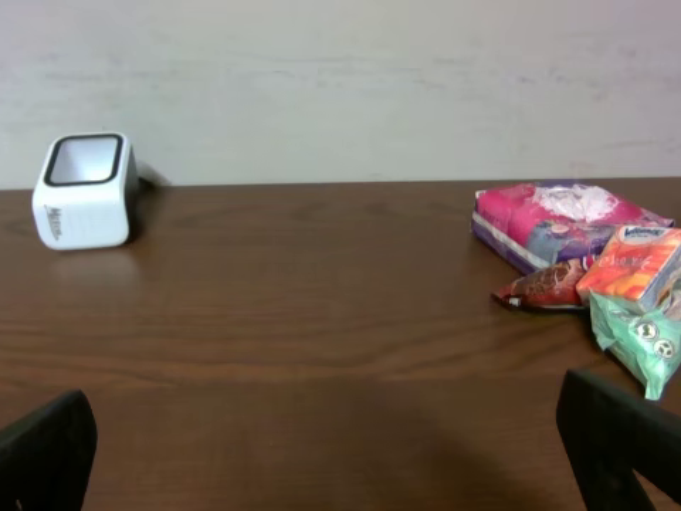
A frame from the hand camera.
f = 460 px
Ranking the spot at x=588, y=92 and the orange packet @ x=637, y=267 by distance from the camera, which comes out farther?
The spot at x=588, y=92.
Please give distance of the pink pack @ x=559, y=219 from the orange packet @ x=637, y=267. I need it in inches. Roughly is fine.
Roughly 3 inches.
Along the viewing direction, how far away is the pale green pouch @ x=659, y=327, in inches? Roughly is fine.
Roughly 13 inches.
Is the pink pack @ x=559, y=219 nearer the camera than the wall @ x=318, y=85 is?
Yes.
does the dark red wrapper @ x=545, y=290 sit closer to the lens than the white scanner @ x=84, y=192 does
Yes.
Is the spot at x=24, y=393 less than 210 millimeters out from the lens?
No.
